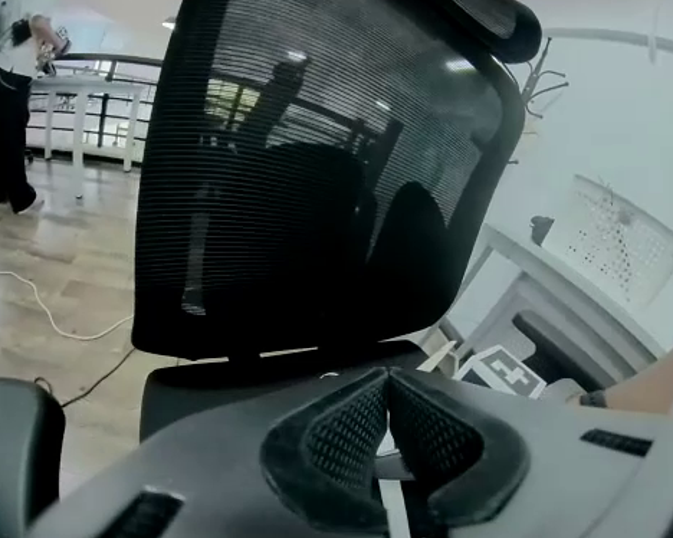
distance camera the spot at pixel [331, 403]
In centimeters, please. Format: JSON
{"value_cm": 7.8}

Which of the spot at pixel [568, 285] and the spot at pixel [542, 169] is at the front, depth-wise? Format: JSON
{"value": "spot at pixel [568, 285]"}

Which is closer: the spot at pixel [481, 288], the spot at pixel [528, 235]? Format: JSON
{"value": "spot at pixel [528, 235]"}

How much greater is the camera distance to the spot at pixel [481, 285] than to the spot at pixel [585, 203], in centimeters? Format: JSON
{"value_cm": 77.4}

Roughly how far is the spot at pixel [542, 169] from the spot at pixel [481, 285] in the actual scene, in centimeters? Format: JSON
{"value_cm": 72.9}

